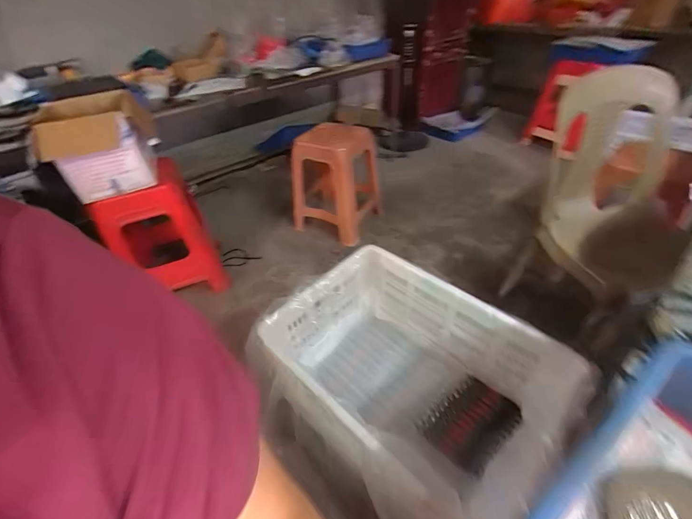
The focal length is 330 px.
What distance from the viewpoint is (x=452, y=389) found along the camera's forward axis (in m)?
0.712

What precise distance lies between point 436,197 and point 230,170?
132.6 cm

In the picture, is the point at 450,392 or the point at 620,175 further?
the point at 620,175

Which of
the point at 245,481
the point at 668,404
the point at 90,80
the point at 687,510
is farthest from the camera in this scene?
the point at 90,80

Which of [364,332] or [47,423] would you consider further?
[364,332]

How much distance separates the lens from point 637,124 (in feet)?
5.843

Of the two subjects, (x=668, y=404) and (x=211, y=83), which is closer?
(x=668, y=404)

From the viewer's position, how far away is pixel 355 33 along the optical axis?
175.9cm

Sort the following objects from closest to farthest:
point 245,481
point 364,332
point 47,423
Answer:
point 47,423, point 245,481, point 364,332

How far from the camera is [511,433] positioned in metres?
0.628

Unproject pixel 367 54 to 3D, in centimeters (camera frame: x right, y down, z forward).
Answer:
(12.3, -116.1, 186.4)

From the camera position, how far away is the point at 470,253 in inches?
59.43

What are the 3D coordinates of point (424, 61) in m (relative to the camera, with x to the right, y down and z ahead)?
(0.583, -1.462, 2.430)

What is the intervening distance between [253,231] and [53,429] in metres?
1.839

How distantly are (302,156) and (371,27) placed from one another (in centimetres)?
88.0

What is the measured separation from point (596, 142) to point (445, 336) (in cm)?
115.5

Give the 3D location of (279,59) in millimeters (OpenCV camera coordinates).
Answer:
(-338, -1016, 1668)

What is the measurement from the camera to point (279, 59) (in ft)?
5.472

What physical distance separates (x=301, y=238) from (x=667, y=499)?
155.0cm

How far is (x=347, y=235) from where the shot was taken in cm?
156.0

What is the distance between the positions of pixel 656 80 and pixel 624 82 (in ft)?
0.277

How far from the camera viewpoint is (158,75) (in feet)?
5.224

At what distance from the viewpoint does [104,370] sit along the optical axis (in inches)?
4.96
